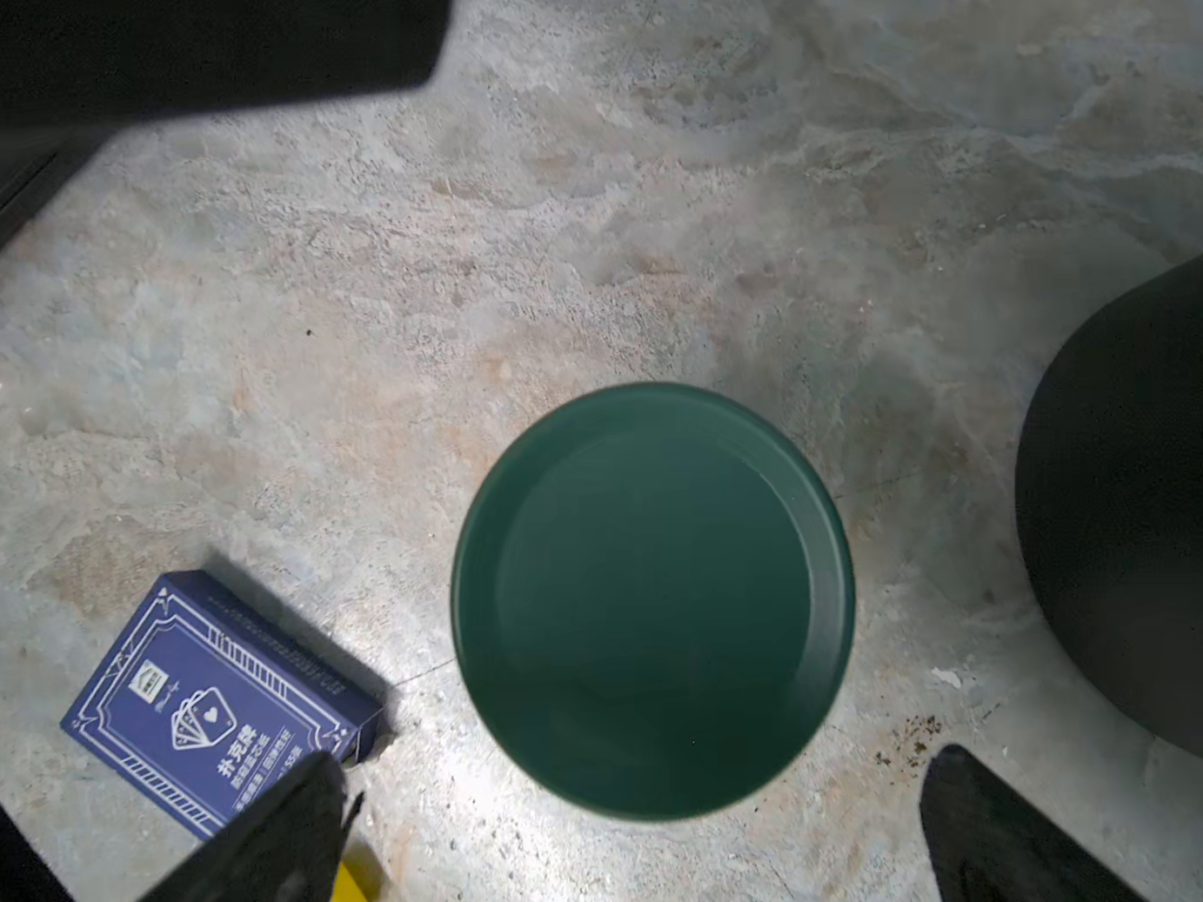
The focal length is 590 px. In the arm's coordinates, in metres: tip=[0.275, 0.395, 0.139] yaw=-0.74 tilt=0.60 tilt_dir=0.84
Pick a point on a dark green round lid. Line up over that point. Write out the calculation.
Dark green round lid: pixel (655, 588)
Spot straight below the gripper: (625, 716)
Error right in the image ≈ 0.007 m
Error up in the image ≈ 0.027 m
Image right, in the arm's axes = (cos(yaw), sin(yaw)) = (cos(-0.74), sin(-0.74)) = (0.738, -0.674)
Image up, in the arm's axes = (-sin(yaw), cos(yaw)) = (0.674, 0.738)
Move = error right × image right + error up × image up = 0.007 × (0.738, -0.674) + 0.027 × (0.674, 0.738) = (0.023, 0.015) m
Goal = tip + move = (0.275, 0.395) + (0.023, 0.015) = (0.298, 0.410) m
Length of the move = √(0.023² + 0.015²) = 0.027 m
Lined up before the move (within 0.02 m)? 0.027 ≥ 0.02, so no
